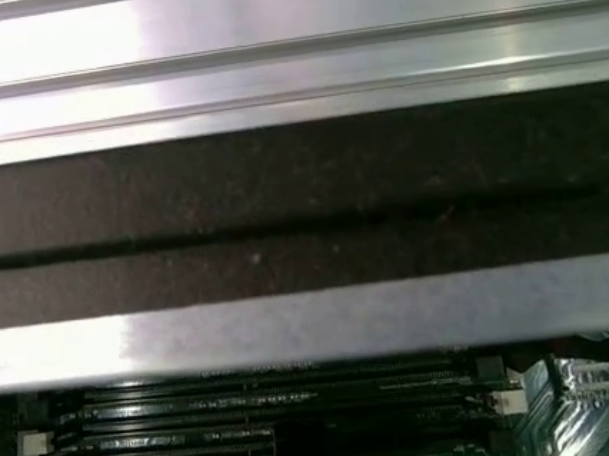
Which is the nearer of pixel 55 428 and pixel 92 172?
pixel 92 172

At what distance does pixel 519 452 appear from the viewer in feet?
0.59

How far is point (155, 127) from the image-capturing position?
0.23m

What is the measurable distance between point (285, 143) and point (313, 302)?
12mm

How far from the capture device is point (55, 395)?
17.9cm

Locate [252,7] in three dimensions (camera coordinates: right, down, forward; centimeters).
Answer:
(-2.2, -9.2, 23.2)

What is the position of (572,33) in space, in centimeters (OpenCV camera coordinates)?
(10.6, -7.7, 22.4)

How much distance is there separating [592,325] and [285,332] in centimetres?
2.2

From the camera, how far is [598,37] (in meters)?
0.22

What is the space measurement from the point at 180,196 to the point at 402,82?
197 millimetres

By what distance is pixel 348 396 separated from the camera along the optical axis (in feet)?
0.60

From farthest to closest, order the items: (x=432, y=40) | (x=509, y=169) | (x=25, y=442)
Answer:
(x=432, y=40), (x=25, y=442), (x=509, y=169)

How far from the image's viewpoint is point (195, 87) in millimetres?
230

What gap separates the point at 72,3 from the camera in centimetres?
23.7

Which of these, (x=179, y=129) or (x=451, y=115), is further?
(x=179, y=129)

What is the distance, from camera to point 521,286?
4.2cm

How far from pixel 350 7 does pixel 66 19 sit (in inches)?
4.81

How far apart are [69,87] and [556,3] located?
20.2 centimetres

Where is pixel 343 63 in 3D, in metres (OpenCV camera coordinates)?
(0.016, -0.067, 0.228)

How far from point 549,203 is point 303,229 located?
18 millimetres

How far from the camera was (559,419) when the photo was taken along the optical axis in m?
0.18

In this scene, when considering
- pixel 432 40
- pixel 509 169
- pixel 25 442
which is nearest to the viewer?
pixel 509 169

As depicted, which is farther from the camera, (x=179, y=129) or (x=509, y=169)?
(x=179, y=129)
